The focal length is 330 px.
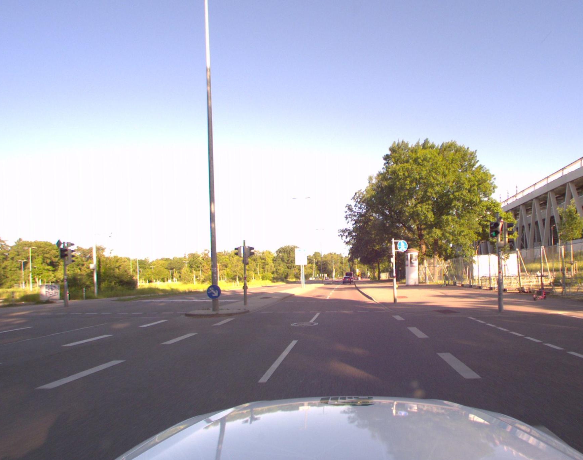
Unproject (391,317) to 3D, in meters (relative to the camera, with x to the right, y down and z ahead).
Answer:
(3.53, 3.01, 10.84)

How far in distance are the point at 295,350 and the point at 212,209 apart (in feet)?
29.9

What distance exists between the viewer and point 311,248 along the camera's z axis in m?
42.5

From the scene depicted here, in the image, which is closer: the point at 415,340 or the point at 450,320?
the point at 415,340

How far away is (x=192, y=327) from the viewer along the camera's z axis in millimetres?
10612

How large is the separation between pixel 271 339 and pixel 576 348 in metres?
6.36

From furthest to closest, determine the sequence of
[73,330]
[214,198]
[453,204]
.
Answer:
[453,204] → [214,198] → [73,330]

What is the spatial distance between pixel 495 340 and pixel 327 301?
539 inches

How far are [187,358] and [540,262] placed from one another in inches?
766

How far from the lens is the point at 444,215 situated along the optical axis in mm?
38588

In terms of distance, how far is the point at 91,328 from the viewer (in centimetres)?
1106

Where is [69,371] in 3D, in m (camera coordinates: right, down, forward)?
(-3.64, 2.37, 5.84)

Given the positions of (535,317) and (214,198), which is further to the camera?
(214,198)

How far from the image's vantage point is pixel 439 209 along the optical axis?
129 ft

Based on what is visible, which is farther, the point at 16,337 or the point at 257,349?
the point at 16,337

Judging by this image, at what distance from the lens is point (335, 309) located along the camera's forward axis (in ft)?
48.0

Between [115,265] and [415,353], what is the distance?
39.8 metres

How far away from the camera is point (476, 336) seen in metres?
6.69

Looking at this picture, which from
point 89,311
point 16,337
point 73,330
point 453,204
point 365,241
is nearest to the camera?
point 16,337

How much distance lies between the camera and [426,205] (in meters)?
39.6

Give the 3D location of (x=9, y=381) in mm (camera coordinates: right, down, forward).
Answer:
(-4211, 2306, 5450)

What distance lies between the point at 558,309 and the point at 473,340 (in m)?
6.68

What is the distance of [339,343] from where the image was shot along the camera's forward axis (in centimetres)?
686
